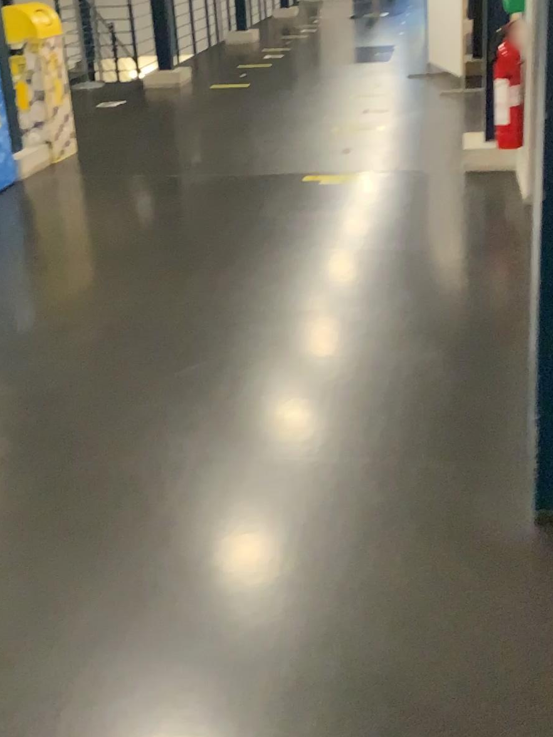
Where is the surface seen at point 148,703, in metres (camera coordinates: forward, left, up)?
(2.05, 0.25, -0.65)

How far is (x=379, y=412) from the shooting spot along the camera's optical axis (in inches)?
123

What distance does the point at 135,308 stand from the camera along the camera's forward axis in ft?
13.3

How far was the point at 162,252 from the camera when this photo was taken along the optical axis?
4688 mm

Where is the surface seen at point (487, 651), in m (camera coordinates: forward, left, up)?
(2.12, -0.43, -0.58)

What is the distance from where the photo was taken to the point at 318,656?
7.03 feet

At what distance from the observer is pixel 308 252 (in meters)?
4.57

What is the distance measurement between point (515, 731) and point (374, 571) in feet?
1.82

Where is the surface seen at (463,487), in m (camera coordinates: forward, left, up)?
(2.70, -0.50, -0.31)

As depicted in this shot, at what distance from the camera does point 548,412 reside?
2.40 m

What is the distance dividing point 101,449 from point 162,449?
183mm

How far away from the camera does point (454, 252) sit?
14.7 feet

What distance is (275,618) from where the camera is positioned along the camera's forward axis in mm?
2260

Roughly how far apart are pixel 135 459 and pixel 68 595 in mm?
627

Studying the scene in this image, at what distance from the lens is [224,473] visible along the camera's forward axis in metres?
2.85
